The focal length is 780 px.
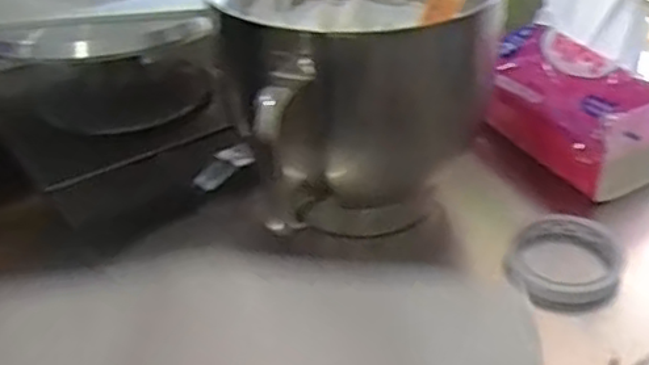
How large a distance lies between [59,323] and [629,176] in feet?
2.009

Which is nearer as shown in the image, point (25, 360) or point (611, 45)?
point (25, 360)

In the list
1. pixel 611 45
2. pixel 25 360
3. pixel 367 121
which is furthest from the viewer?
pixel 611 45

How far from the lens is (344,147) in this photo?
2.042 ft

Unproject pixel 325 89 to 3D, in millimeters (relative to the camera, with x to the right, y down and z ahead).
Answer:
(1, -68, 569)

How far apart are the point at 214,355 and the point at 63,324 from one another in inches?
1.26

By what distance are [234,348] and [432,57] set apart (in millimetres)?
414

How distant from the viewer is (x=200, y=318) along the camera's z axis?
0.554ft

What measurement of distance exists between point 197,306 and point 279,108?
361 millimetres

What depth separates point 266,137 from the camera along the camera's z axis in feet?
1.652

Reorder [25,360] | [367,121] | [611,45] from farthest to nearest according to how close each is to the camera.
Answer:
[611,45] > [367,121] > [25,360]

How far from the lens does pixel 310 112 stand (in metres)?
0.578

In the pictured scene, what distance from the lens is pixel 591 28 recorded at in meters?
0.690

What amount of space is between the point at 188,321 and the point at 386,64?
0.418 m

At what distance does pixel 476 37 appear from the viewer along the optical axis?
560mm

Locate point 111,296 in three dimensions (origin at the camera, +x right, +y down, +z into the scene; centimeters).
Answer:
(-4.1, 2.2, 16.1)

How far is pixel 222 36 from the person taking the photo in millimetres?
598

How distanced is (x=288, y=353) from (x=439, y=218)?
21.09 inches

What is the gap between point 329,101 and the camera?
0.580 m

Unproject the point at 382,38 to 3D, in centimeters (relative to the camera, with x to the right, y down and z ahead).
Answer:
(4.1, -10.1, 54.1)

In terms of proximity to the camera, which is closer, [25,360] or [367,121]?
[25,360]

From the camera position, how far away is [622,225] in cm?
69.5
